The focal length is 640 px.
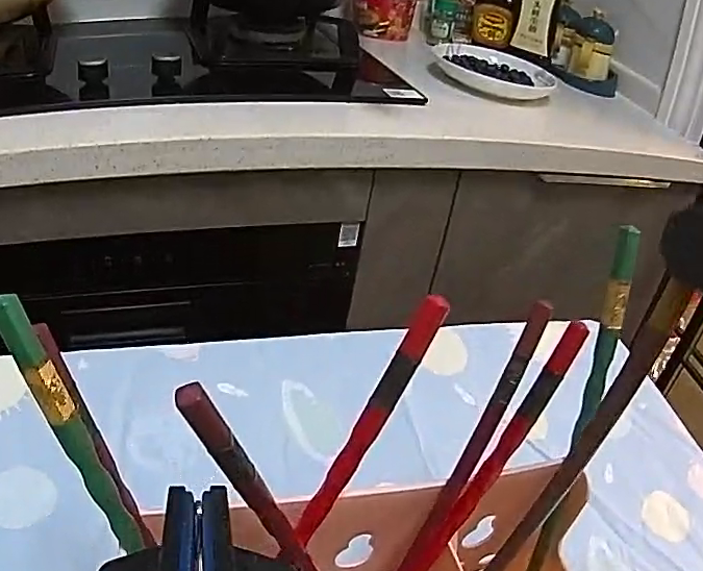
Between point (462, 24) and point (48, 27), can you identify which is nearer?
point (48, 27)

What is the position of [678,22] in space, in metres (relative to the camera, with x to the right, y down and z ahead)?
(0.607, -0.463, 0.970)

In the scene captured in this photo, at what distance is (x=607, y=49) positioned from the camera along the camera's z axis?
1076 millimetres

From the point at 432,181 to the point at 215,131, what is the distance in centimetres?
28.4

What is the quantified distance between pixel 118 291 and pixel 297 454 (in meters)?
0.42

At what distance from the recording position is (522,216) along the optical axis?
882mm

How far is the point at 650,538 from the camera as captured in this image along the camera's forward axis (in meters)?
0.41

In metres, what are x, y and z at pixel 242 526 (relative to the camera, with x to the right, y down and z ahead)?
(-0.036, 0.085, 0.212)

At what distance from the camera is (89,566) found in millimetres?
310

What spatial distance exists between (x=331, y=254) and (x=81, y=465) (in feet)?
2.17

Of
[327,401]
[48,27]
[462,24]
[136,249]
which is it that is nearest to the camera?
[327,401]

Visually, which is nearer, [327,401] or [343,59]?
[327,401]

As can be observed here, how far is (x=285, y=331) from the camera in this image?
0.87 m

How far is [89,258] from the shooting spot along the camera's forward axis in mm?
694

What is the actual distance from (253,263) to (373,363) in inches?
13.28

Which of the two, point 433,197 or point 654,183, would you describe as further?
point 654,183

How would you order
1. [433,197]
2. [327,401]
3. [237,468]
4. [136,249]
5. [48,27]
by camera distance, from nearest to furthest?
[237,468] < [327,401] < [136,249] < [433,197] < [48,27]

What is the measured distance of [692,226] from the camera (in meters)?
0.14

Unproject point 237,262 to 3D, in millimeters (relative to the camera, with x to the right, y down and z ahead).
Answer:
(-138, -29, 775)

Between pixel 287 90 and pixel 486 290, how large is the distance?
0.41 metres

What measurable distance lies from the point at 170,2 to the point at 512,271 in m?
0.75

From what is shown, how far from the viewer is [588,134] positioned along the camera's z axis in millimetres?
889

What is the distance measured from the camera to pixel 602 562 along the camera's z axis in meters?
0.38
